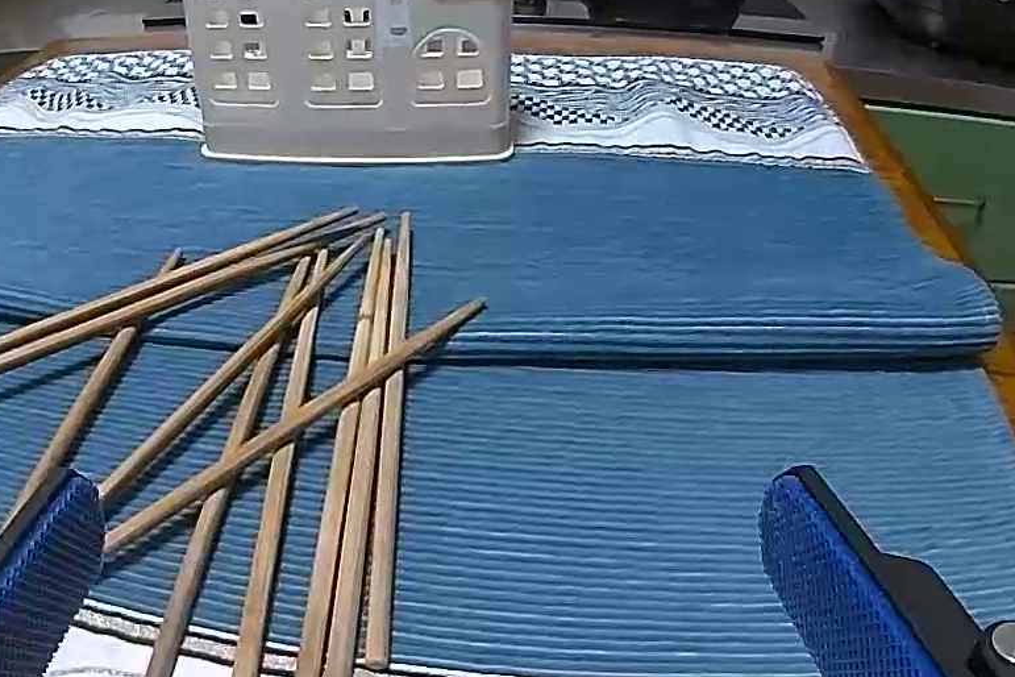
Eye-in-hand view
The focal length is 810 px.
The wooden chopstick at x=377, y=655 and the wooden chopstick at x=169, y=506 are 0.09 meters apart.
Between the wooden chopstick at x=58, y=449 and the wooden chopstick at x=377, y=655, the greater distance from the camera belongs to the wooden chopstick at x=58, y=449.
